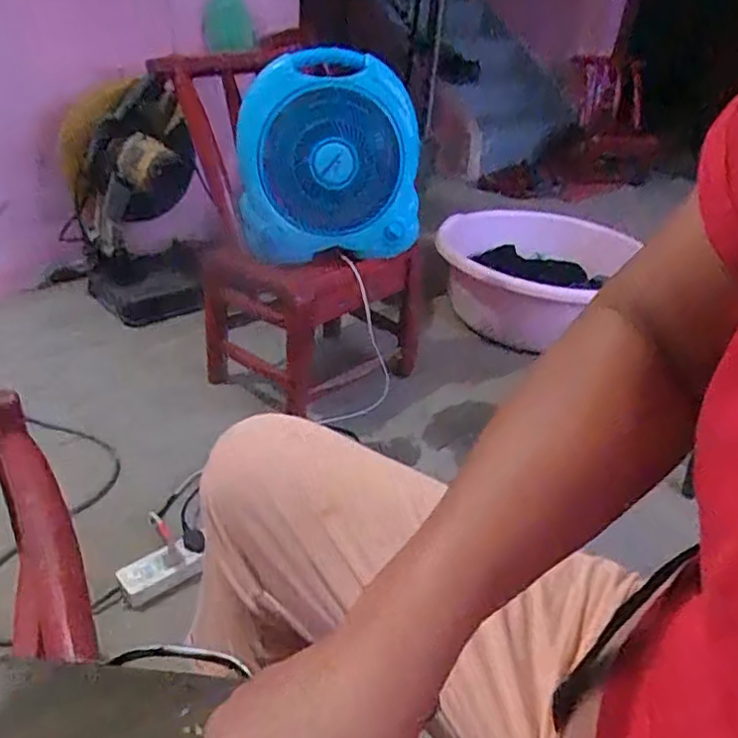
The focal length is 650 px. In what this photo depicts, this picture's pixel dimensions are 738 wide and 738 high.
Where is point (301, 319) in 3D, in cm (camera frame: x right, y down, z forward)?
(-13.3, -9.6, 127.4)

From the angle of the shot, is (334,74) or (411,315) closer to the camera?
(334,74)

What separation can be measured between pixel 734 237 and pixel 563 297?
1423mm

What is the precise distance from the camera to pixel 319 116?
1.152 metres

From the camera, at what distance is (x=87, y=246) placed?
5.438 feet

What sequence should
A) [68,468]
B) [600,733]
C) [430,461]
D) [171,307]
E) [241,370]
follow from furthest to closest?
1. [171,307]
2. [241,370]
3. [430,461]
4. [68,468]
5. [600,733]

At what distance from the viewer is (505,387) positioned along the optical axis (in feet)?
4.770

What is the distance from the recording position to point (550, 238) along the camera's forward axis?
2039 millimetres

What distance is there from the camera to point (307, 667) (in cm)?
27.6

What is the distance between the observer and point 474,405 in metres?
1.396

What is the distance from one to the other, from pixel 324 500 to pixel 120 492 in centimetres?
74.4

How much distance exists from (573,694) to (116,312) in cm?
144.0

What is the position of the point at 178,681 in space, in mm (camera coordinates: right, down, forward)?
(-124, 203, 422)

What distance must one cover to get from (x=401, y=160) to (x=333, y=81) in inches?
9.88

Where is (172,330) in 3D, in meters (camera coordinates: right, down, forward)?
(-0.494, -0.096, 1.633)

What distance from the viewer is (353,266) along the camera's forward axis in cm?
127.4

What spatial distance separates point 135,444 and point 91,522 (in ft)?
0.477

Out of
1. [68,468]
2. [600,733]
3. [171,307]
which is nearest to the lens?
[600,733]

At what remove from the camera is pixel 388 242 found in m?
1.348

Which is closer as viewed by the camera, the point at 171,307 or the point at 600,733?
the point at 600,733

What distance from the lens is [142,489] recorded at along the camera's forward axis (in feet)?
3.707

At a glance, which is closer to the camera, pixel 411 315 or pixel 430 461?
pixel 430 461

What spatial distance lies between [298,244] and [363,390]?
0.329 meters
